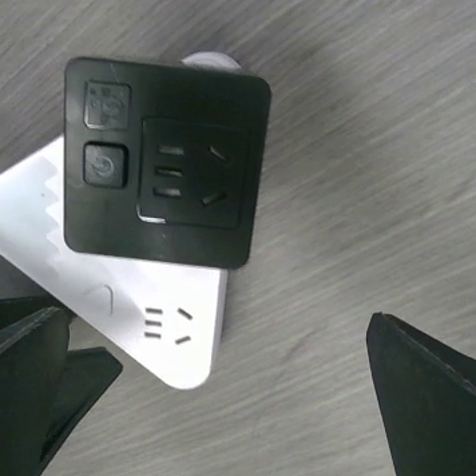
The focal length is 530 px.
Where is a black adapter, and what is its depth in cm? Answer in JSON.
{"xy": [163, 141], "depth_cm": 14.9}
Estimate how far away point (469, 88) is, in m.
0.204
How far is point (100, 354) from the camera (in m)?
0.209
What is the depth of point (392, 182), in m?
0.224
